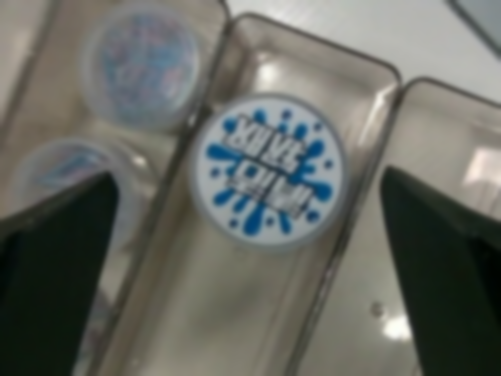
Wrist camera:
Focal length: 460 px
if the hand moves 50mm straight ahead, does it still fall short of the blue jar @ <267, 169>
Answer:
No.
